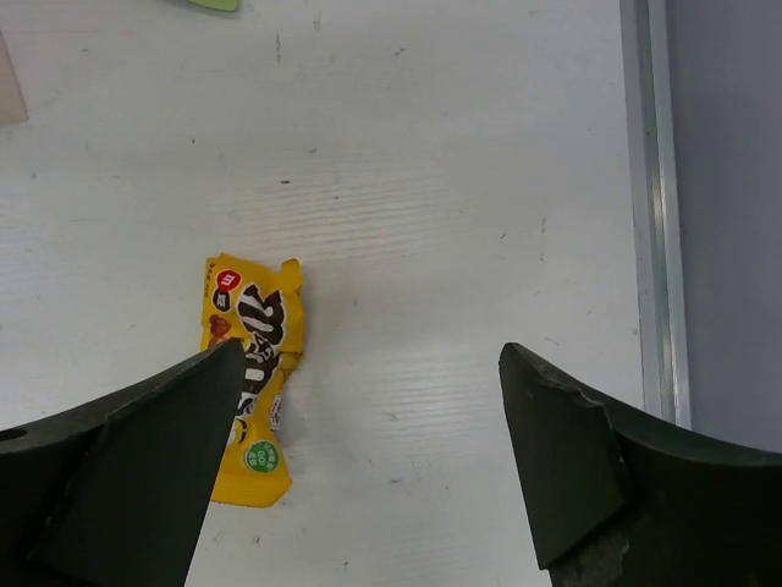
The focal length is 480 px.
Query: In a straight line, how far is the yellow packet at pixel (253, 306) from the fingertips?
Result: I estimate 98 millimetres.
